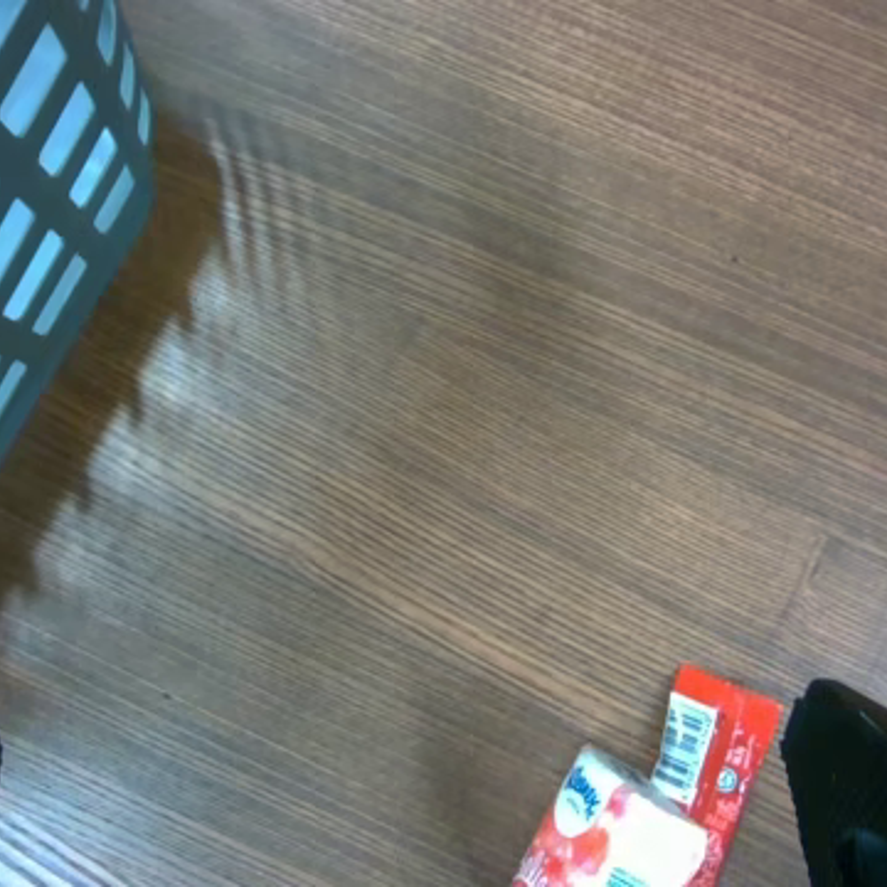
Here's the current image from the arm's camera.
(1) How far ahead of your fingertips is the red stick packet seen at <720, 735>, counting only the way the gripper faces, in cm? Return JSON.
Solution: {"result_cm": 12.8}
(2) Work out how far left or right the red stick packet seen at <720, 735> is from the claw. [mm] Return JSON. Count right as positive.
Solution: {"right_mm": 110}
